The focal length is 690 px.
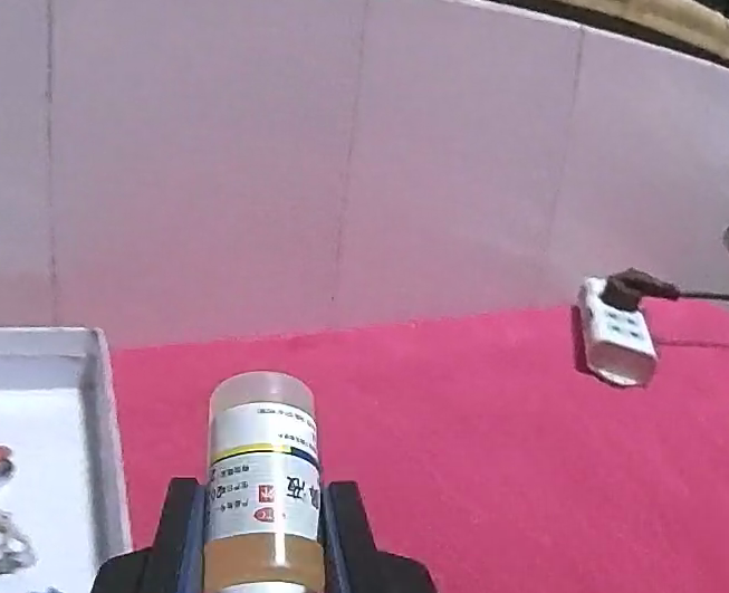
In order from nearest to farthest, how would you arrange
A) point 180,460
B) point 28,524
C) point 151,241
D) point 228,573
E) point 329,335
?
point 228,573
point 28,524
point 180,460
point 151,241
point 329,335

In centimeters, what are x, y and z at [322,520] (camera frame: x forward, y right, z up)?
(11.0, -0.6, -3.7)

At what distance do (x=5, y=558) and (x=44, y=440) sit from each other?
0.097 meters

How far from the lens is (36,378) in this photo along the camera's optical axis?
37.7 cm

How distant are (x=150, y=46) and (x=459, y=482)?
30.8 centimetres

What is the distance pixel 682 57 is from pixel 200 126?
17.74 inches

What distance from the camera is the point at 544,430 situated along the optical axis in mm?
433

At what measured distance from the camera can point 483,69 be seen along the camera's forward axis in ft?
1.575

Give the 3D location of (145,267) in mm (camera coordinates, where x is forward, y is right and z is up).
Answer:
(428, -140, 20)

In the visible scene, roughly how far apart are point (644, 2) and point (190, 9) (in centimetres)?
43.6

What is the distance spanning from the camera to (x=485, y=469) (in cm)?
38.7

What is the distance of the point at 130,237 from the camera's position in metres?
0.414

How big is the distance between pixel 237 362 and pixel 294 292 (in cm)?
6.8

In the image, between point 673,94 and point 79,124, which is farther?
point 673,94

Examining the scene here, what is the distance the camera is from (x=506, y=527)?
34.6cm

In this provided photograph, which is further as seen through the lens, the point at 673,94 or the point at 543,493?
the point at 673,94

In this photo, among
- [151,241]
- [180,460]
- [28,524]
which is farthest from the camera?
[151,241]

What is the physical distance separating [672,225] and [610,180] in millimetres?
119

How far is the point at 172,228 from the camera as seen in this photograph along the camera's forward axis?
1.397 ft

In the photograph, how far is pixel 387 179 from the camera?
19.01 inches

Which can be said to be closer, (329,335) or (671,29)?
(329,335)

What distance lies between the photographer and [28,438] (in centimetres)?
34.0

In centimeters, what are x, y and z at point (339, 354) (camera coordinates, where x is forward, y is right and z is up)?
(48.0, -1.7, -4.0)
